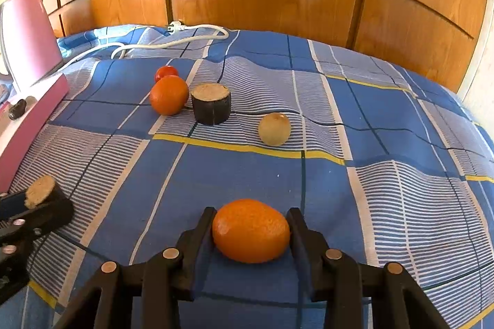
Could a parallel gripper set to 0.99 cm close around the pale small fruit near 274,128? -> No.
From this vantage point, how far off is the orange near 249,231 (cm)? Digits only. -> 9.2
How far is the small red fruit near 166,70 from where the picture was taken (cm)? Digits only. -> 21.2
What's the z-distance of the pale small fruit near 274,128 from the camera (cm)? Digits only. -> 15.8
